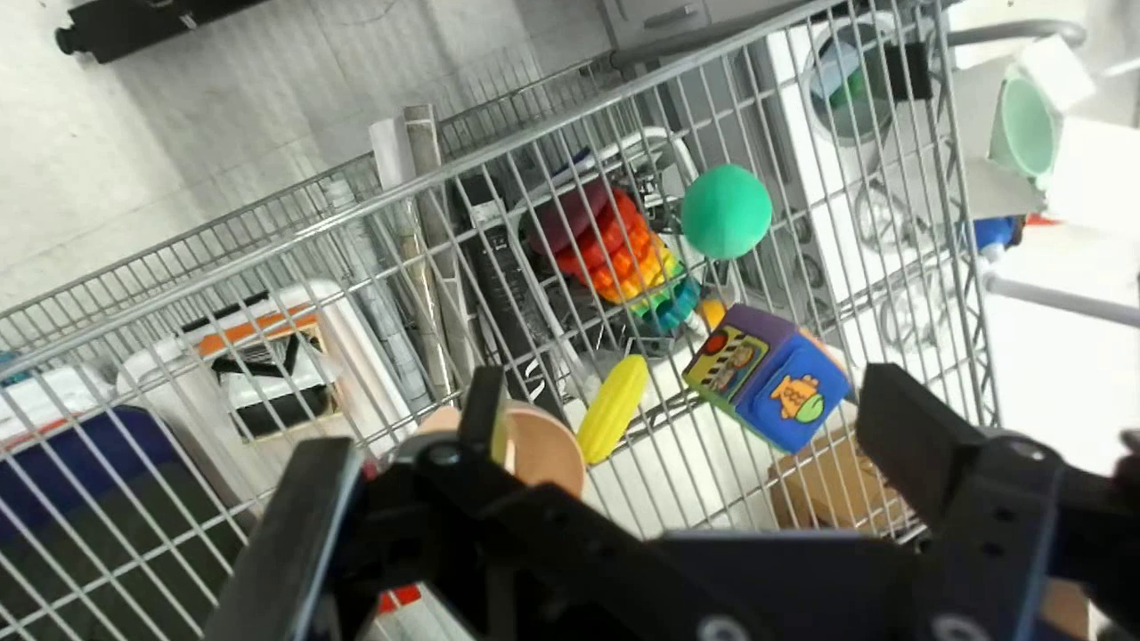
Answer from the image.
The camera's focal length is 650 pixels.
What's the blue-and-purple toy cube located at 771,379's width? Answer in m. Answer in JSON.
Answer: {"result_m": 0.080}
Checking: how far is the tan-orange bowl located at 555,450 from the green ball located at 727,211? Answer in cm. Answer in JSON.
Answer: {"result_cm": 21.6}
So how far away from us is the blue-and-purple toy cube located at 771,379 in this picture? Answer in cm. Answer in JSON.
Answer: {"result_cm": 48.1}
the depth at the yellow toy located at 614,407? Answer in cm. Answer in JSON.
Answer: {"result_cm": 49.5}
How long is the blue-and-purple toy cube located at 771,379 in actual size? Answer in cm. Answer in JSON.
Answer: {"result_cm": 11.3}
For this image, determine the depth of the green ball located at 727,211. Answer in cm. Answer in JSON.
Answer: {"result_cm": 48.2}
